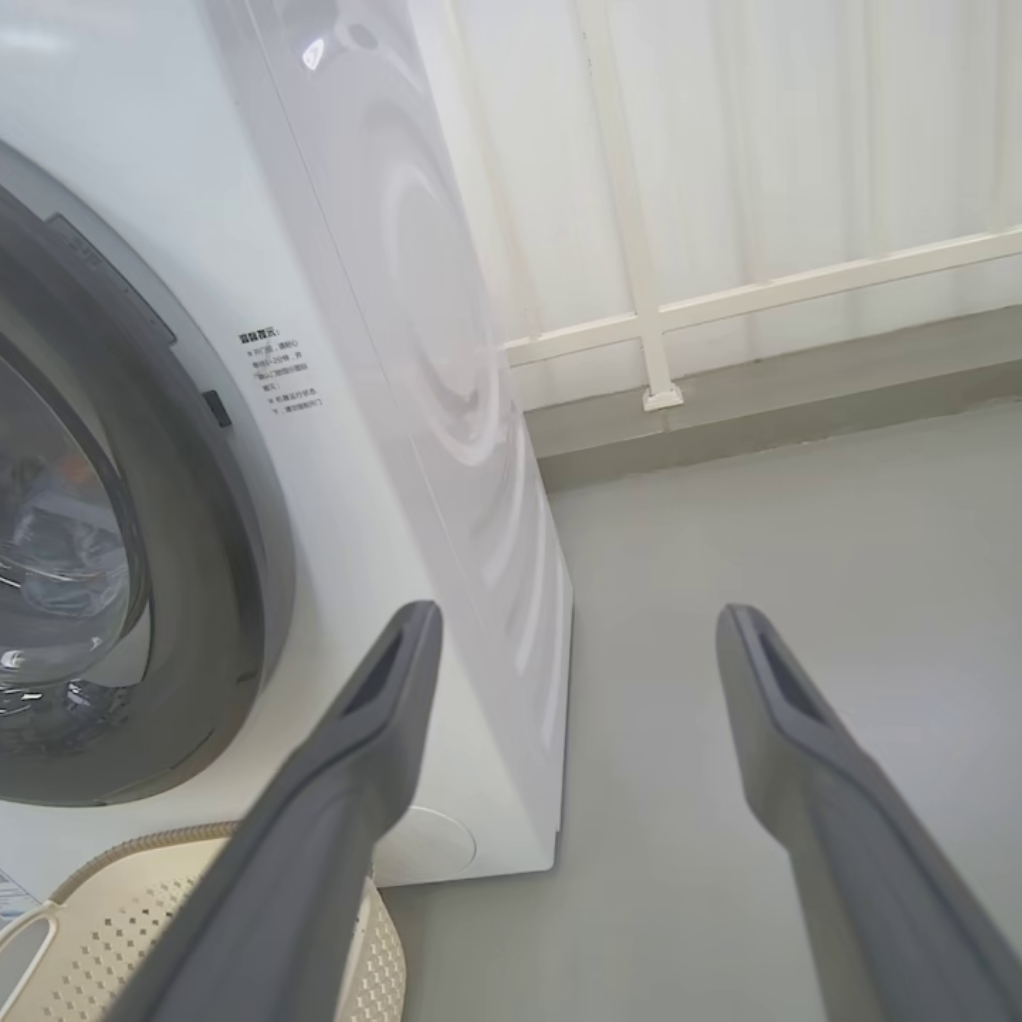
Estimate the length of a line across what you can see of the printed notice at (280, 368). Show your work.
Real size ≈ 4.8 cm
Edge pixels: (265, 328), (298, 414)
Apparent size = √((298 - 265)² + (414 - 328)²) = 92 px
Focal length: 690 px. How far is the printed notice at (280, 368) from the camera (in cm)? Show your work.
Distance from the camera = focal length × real size / apparent size = 690 × 4.8 / 92 = 36.0 cm
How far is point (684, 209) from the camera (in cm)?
120.7
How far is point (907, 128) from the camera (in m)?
1.120
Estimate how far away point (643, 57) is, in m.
1.093
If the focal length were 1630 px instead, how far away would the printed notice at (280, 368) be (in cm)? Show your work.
Distance from the camera = focal length × real size / apparent size = 1630 × 4.8 / 92 = 85.0 cm
